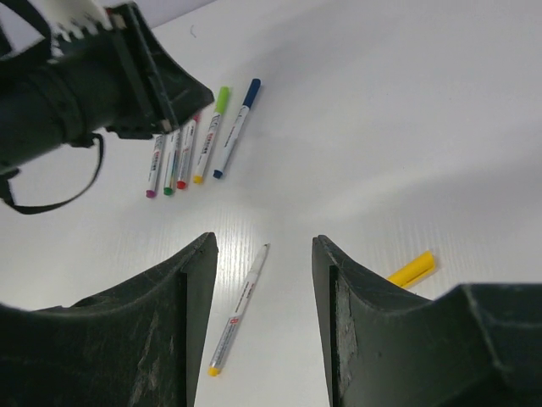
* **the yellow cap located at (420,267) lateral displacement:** 12 cm to the right
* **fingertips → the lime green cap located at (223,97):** 34 cm
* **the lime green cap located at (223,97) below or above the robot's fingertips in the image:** above
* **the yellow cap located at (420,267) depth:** 27 cm
